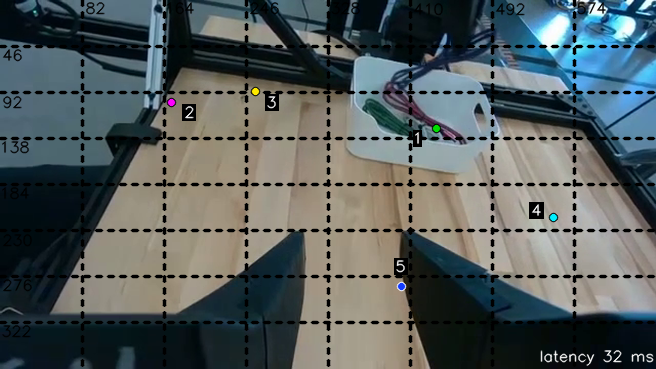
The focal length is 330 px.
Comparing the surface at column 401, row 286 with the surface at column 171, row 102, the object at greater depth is the surface at column 171, row 102.
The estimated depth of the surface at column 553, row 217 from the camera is 462 mm.
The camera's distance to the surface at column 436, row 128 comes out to 499 mm.
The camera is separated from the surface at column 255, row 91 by 520 mm.
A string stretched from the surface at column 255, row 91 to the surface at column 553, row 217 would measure 475 mm.
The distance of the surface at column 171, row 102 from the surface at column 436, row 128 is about 391 mm.
